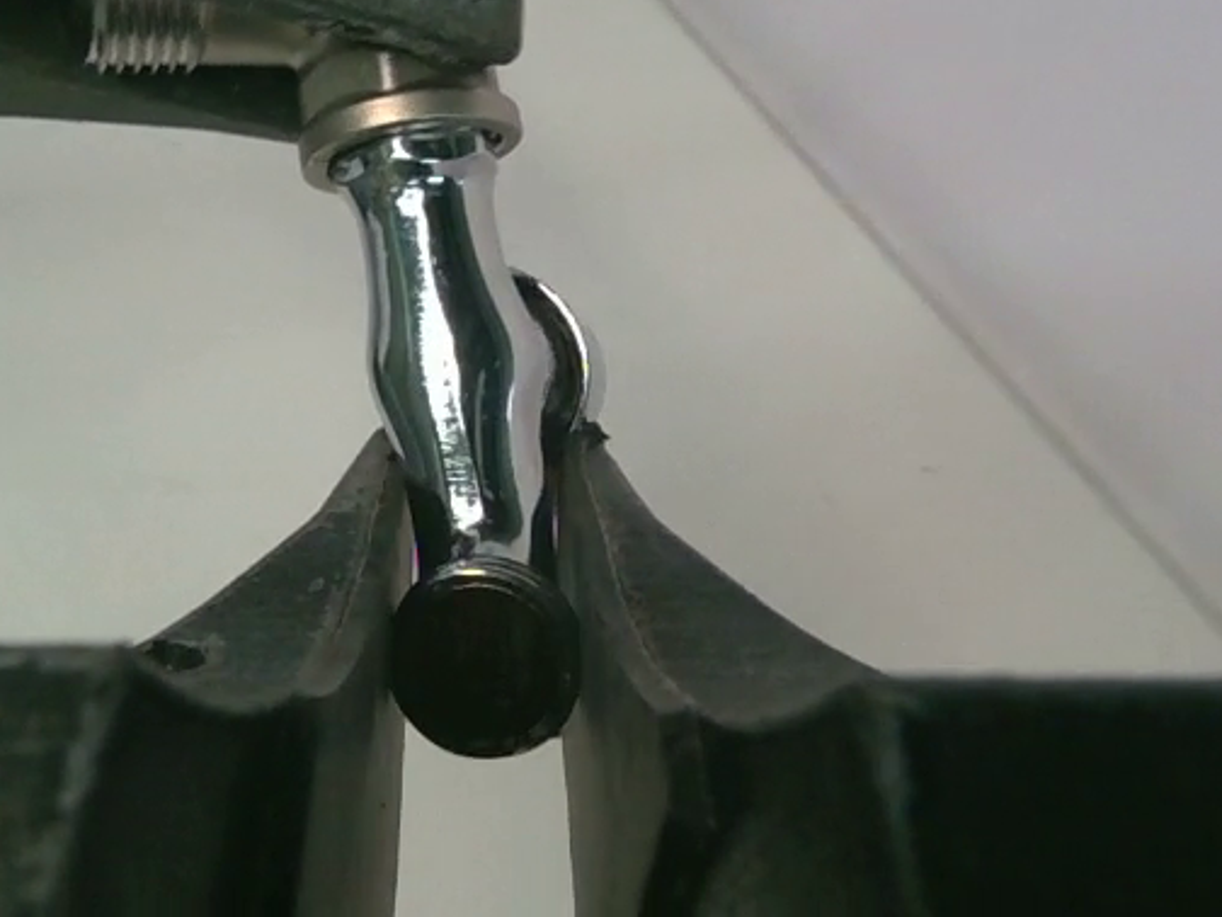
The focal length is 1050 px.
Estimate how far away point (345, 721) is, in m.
0.06
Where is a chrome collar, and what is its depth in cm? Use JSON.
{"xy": [410, 132], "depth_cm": 11.5}
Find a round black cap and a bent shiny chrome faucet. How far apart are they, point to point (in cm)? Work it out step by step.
Round black cap: at (488, 656), depth ≈ 10.4 cm
Bent shiny chrome faucet: at (444, 335), depth ≈ 11.4 cm
Gap in the image plane ≈ 3.2 cm
Depth gap = 11.4 - 10.4 = 1.0 cm
Distance = sqrt(gap in the image plane^2 + depth gap^2) = sqrt(3.2^2 + 1.0^2) = 3.4 cm
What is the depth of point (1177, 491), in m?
0.61
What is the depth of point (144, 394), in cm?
46.5
